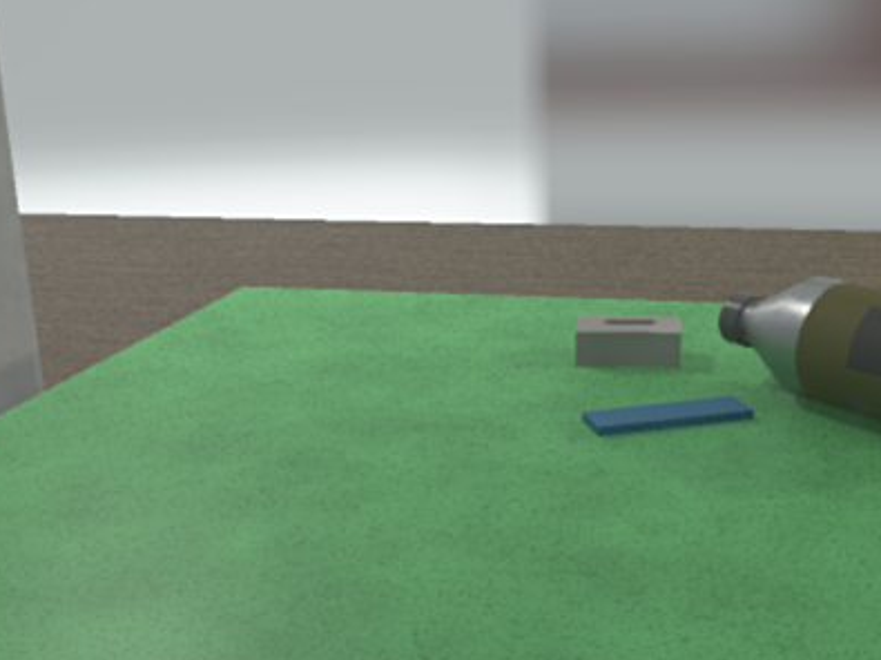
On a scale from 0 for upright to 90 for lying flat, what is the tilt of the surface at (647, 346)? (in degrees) 0
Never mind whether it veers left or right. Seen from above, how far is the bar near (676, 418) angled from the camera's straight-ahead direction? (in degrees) 78
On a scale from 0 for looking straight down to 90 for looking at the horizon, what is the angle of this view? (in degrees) 76
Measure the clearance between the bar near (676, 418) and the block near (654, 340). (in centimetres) 8
